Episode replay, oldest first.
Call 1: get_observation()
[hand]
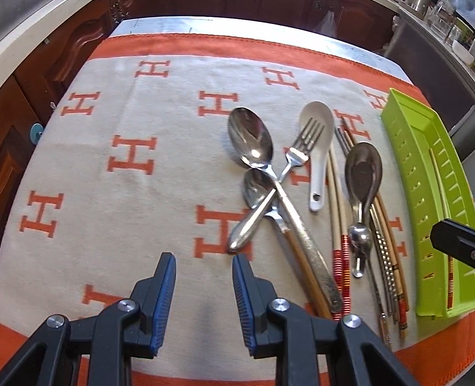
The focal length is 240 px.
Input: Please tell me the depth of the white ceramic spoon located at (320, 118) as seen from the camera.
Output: 24.2 centimeters.
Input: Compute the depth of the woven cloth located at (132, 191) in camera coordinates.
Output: 19.8 centimeters.
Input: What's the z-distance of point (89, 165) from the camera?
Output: 20.2 centimeters.
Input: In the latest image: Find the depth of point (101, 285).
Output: 15.6 centimeters.
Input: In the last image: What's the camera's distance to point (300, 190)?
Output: 22.4 centimeters.
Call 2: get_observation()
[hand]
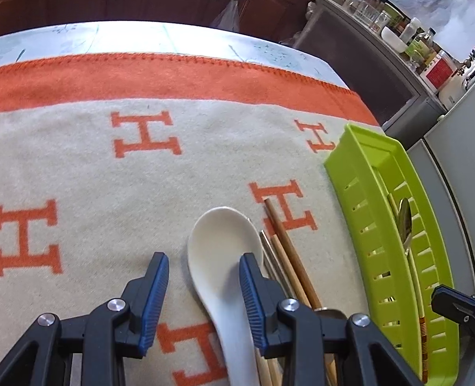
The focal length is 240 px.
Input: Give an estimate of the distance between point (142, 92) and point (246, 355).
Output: 20.5 centimeters.
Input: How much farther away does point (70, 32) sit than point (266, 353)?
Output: 12.9 centimeters.
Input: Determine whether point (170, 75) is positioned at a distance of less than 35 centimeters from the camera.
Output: Yes.
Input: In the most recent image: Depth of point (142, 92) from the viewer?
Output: 17.8 centimeters.
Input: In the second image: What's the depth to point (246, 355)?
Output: 11.1 centimeters.
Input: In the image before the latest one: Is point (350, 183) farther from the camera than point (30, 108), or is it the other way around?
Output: Point (30, 108).
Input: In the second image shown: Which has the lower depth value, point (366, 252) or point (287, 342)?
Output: Point (287, 342).
